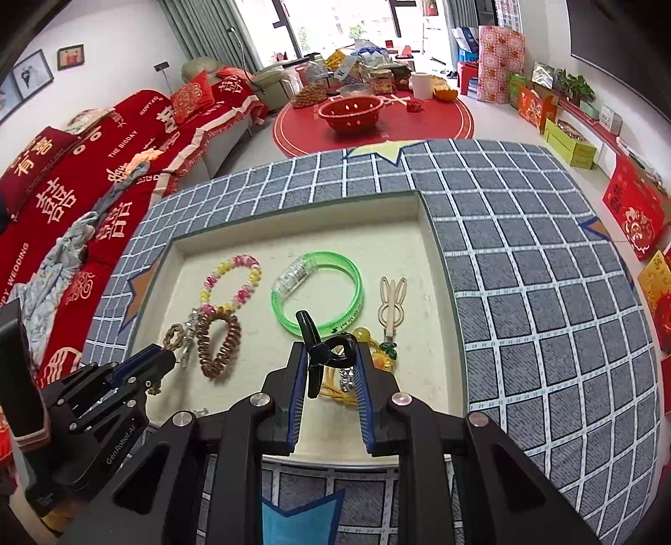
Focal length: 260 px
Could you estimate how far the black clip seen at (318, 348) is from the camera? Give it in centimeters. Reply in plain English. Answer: From the viewpoint of this photo, the black clip seen at (318, 348) is 11.3 cm away.
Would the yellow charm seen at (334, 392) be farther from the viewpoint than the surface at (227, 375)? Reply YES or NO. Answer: NO
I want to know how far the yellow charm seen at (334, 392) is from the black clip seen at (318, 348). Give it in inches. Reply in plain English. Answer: The segment joining the yellow charm seen at (334, 392) and the black clip seen at (318, 348) has a length of 2.7 in.
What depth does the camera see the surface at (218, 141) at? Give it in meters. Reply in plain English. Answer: Relative to the camera, the surface at (218, 141) sits at a depth of 1.326 m.
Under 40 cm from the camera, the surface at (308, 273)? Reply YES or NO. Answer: YES
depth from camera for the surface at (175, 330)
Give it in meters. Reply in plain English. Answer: The z-distance from the camera to the surface at (175, 330) is 0.203 m.
